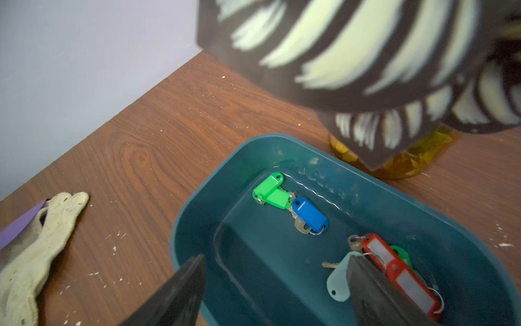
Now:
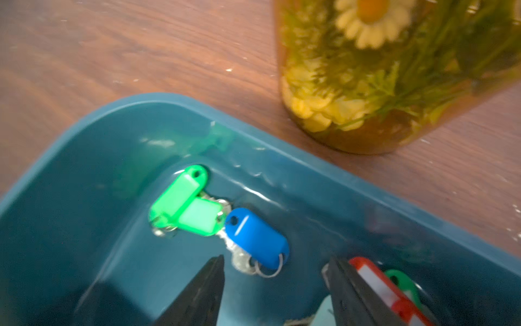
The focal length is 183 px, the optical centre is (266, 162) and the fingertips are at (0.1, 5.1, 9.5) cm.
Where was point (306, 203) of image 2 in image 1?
[342, 198]
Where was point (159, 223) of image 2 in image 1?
[257, 198]
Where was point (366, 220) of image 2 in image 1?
[380, 210]
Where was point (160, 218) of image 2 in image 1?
[258, 195]
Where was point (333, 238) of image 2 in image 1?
[356, 221]
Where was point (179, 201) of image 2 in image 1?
[268, 189]
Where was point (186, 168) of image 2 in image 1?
[272, 173]
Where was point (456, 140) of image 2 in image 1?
[452, 177]
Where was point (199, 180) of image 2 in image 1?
[279, 180]
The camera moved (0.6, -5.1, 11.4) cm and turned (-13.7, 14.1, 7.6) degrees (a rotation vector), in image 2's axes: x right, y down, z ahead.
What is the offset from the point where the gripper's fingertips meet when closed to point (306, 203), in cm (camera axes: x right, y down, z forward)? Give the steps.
Same point in image 1: (342, 198)
Lens distortion: small
Without the rotation = (342, 198) rotated by (13.7, -14.1, -7.6) degrees = (293, 146)
Shift in y = 146 − 203 = -57 px
Pixels from centre = 146 − 162 = -16 px
Depth = (focal length × move down − pixels from centre × move ahead) ÷ shift = (183 × (-5.1) − (-16) × 11.4) ÷ (-57) = (-933.3 − (-182.4)) ÷ (-57) = -750.9 ÷ (-57) = 13.2 cm
Right of the camera ≈ 2.9 cm
Down from the camera ≈ 2.7 cm
Offset = (right, down, depth) − fingertips = (2.9, 2.7, 13.2) − (0.1, 5.1, 9.5) = (2.8, -2.4, 3.7) cm
If I closed now, would that point be between the fingertips? no
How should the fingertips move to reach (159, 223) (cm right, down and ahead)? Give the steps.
Same point in image 1: (257, 198)
Lens distortion: small
Without the rotation = (257, 198) rotated by (13.7, -14.1, -7.6) degrees = (213, 158)
Shift in y = 158 − 223 = -65 px
Pixels from centre = 158 − 162 = -4 px
Depth = (focal length × move down − pixels from centre × move ahead) ÷ shift = (183 × (-5.1) − (-4) × 11.4) ÷ (-65) = (-933.3 − (-45.6)) ÷ (-65) = -887.7 ÷ (-65) = 13.7 cm
Right of the camera ≈ -8.1 cm
Down from the camera ≈ 4.2 cm
Offset = (right, down, depth) − fingertips = (-8.1, 4.2, 13.7) − (0.1, 5.1, 9.5) = (-8.2, -0.9, 4.2) cm
If I closed now, would that point be between the fingertips? no
